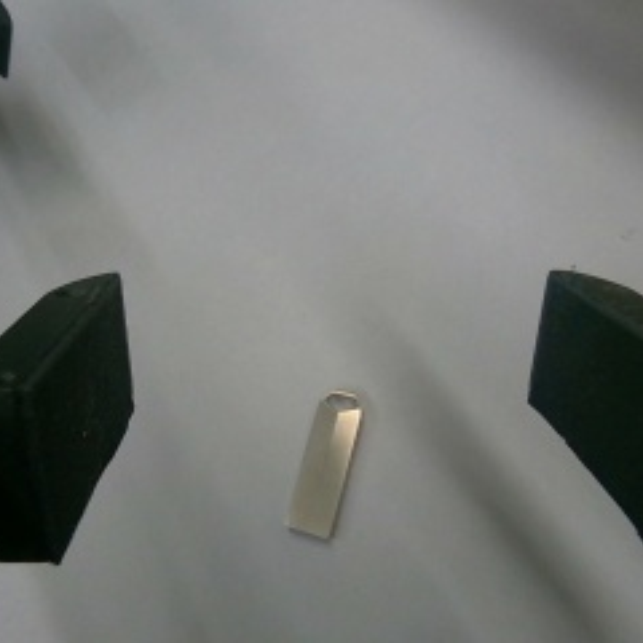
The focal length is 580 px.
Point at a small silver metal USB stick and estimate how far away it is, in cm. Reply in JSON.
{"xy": [325, 464], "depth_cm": 15.6}
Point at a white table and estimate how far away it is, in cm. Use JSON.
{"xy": [475, 162], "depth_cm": 17.9}
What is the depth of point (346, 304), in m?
0.17
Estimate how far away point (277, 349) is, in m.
0.17
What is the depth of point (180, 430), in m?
0.17
